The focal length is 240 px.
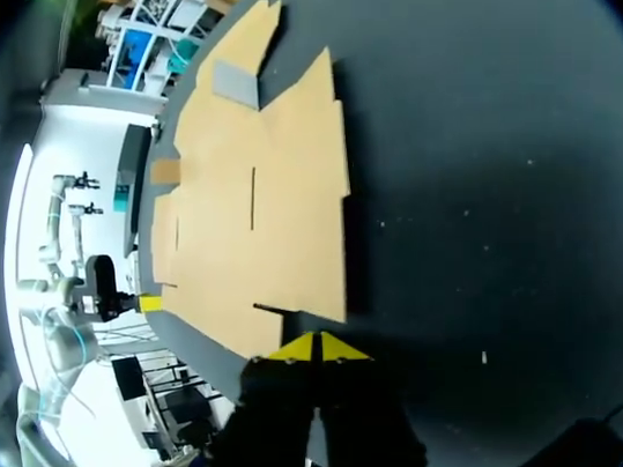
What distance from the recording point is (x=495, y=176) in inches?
2.50

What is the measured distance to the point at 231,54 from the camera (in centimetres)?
22.7

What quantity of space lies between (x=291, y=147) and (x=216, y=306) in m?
0.141

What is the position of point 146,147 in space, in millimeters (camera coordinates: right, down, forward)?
(-1013, -537, 1165)

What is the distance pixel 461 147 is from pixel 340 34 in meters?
0.111

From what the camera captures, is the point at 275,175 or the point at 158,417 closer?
the point at 275,175

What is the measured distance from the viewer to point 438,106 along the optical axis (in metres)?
0.078

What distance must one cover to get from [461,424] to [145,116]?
12.668ft

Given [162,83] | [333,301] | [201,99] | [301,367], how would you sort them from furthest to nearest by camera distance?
1. [162,83]
2. [201,99]
3. [333,301]
4. [301,367]

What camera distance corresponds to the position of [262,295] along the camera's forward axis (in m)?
0.140

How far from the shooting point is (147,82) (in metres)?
2.163

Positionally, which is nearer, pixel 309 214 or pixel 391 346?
pixel 391 346

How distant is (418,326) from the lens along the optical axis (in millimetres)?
79

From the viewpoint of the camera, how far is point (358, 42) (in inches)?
4.14

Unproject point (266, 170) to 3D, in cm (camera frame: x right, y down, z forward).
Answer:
(-2.8, -4.0, 14.8)

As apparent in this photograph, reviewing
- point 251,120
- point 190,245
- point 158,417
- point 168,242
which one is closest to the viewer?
point 251,120

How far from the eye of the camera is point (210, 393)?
1.978 metres

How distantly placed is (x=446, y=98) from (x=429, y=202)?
45 mm

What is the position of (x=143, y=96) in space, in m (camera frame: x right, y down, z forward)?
(-2.391, -1.982, 2.426)

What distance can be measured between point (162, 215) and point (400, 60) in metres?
0.363

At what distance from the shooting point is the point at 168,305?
0.283 meters

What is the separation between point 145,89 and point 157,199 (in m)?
3.388
